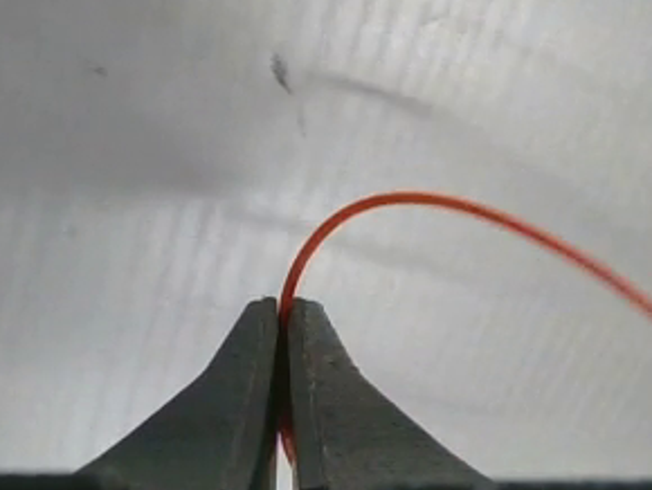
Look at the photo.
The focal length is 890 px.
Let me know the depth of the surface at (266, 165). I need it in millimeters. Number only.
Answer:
173
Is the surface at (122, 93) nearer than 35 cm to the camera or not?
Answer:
Yes
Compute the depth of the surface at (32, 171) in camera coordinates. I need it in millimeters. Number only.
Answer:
164
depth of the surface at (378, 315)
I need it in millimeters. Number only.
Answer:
194
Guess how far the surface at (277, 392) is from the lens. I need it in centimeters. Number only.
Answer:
12.8
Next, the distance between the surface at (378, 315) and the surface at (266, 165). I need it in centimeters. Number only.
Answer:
4.4
